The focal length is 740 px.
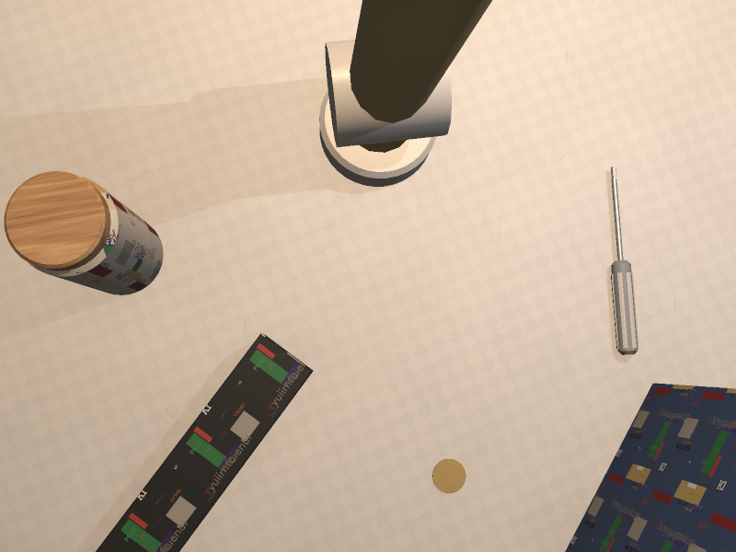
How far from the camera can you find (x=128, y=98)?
1.925 ft

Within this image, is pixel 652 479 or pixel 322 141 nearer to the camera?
pixel 652 479

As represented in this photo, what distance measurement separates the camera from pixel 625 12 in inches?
24.43

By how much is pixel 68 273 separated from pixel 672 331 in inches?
17.66

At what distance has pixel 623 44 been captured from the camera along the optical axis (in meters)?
0.617

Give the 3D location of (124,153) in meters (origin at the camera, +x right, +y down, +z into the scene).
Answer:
(-0.190, -0.096, 0.582)

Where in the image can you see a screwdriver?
(623, 289)

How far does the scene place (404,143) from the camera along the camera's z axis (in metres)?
0.560

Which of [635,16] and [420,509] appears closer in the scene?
[420,509]

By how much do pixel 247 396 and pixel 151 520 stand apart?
10.6cm

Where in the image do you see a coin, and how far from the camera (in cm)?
[449,476], 56.7 cm

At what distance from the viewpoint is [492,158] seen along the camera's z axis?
0.599 m

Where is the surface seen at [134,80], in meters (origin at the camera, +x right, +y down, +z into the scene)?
(-0.184, -0.155, 0.589)

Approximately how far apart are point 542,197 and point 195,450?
329mm

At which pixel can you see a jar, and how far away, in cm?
[82, 234], 42.2 cm

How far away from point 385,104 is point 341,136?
5.9cm

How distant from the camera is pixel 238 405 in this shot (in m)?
0.529

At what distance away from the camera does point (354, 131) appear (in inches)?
18.99

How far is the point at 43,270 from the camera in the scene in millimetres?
437
